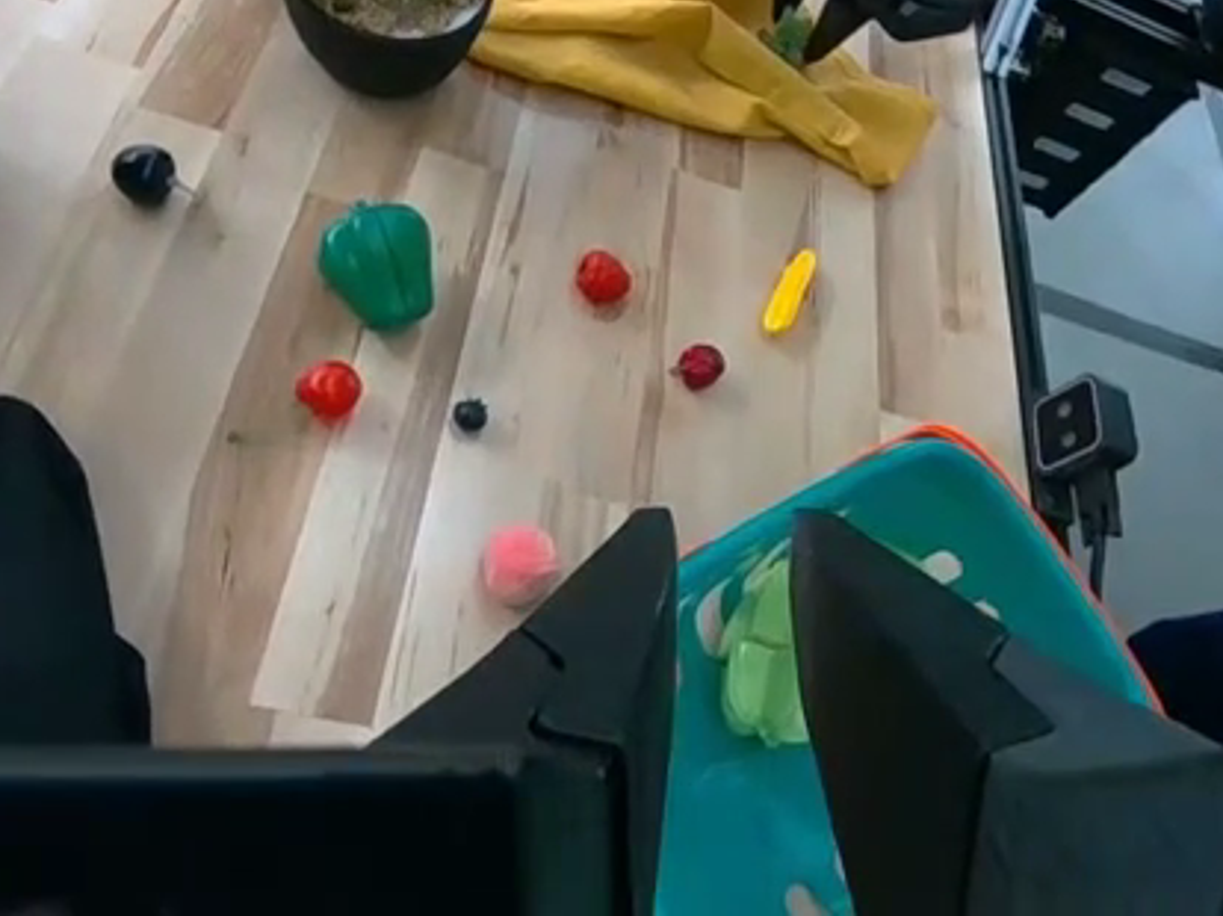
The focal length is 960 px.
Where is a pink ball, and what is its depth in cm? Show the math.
Location: (521, 551)
Endpoints: (482, 567), (556, 567)
Span in pixels = 556 - 482 = 74 px
True span: about 2.9 cm
Depth = focal length * true span / span in pixels = 960 * 2.9 / 74 = 37.6 cm
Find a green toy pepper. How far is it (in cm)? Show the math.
Location: (376, 240)
Endpoints: (375, 205), (375, 329)
Span in pixels = 329 - 205 = 124 px
True span: about 5.3 cm
Depth = focal length * true span / span in pixels = 960 * 5.3 / 124 = 41.0 cm
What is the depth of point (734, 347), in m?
0.50
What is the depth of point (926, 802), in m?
0.07
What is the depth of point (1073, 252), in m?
2.08
